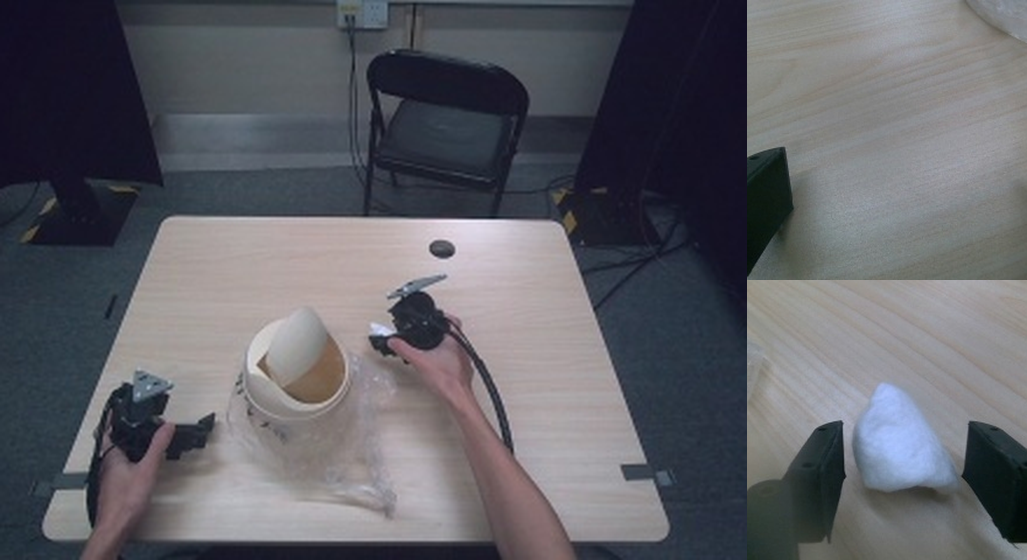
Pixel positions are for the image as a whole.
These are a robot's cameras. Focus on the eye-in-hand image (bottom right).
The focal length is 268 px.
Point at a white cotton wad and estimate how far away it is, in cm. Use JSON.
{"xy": [901, 440], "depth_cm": 9.2}
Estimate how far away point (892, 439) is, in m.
0.089
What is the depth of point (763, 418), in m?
0.141
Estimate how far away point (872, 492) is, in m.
0.120
